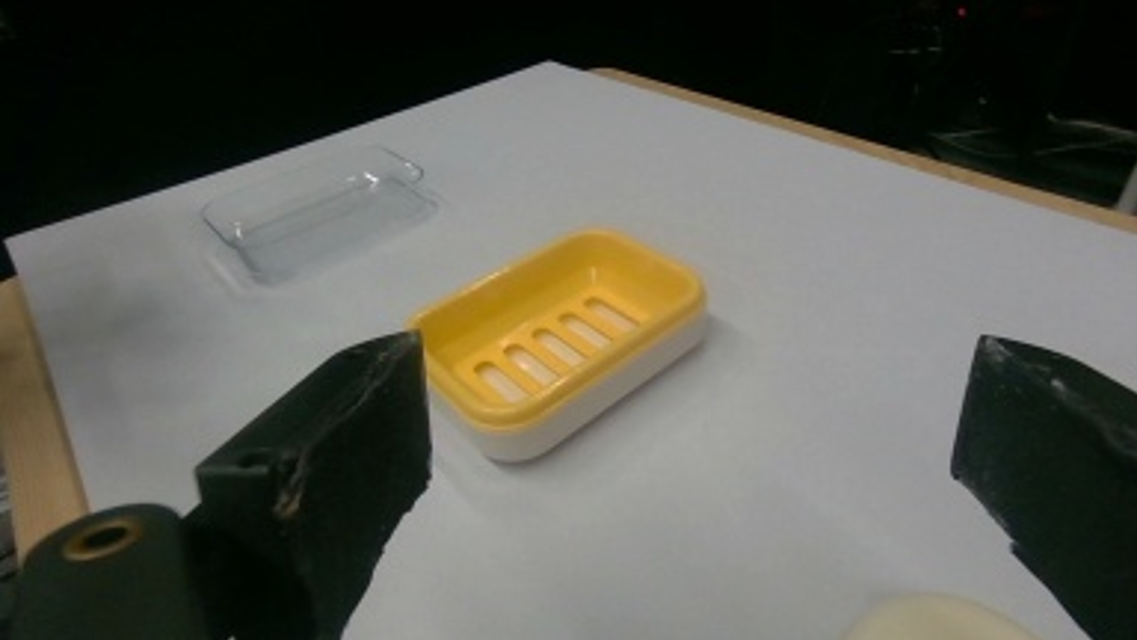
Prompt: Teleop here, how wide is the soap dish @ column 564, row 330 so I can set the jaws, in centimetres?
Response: 13.3

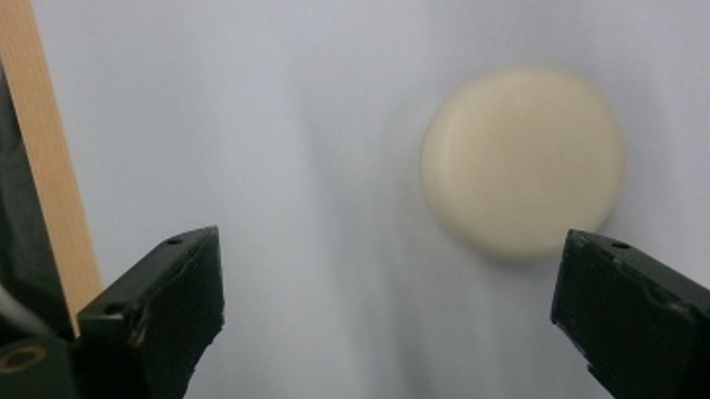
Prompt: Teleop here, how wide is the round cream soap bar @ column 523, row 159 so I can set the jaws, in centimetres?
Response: 6.4

